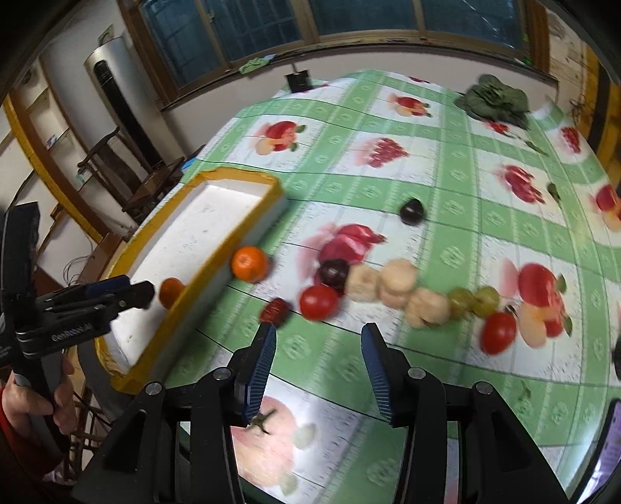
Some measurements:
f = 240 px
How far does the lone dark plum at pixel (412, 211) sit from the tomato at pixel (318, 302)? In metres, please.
Around 0.130 metres
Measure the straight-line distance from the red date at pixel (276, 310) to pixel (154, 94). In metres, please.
Around 2.160 metres
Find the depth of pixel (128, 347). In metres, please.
Around 0.225 metres
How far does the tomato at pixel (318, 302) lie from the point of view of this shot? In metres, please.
Around 0.181 metres
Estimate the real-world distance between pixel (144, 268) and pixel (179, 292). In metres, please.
Around 0.135 metres
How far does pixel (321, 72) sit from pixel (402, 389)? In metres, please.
Around 1.448 metres
